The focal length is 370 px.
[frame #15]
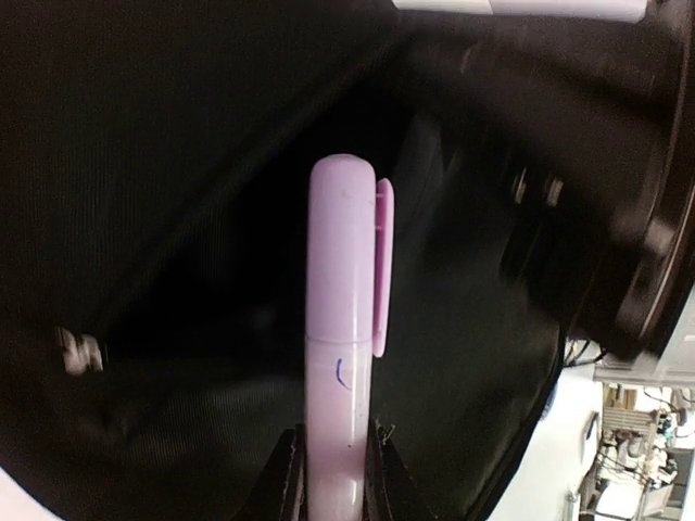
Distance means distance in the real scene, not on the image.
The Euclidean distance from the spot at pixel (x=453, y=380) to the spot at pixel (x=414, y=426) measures 4 centimeters.
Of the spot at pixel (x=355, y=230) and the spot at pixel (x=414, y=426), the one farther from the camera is the spot at pixel (x=414, y=426).
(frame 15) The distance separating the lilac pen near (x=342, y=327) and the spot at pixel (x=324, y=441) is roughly 3 centimeters.
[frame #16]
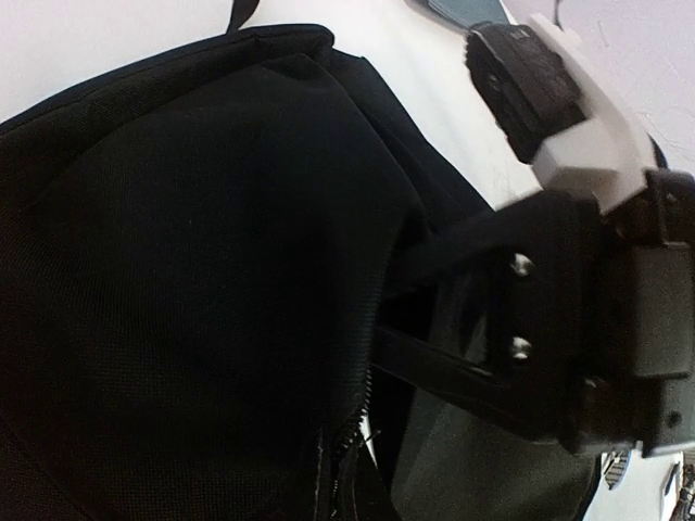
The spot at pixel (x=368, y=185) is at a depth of 16 centimeters.
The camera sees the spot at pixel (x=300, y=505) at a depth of 6 centimeters.
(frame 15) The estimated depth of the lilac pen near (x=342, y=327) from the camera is 8 centimeters.
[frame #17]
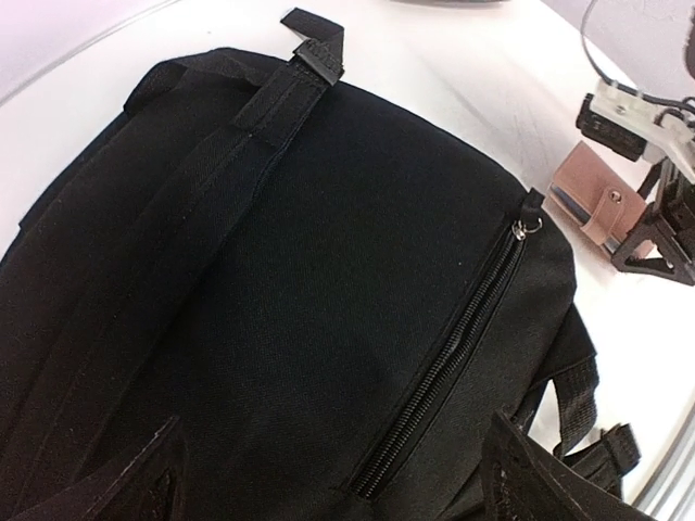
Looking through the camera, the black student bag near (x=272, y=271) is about 18 centimeters away.
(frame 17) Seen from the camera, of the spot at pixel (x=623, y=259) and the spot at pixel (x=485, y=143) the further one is the spot at pixel (x=485, y=143).
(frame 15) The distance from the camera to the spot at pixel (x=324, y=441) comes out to 8 centimeters.
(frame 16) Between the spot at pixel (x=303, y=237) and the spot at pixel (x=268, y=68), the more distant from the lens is the spot at pixel (x=268, y=68).
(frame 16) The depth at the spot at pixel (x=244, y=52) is 18 centimeters.
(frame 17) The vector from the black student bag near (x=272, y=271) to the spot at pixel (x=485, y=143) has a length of 21 centimeters.
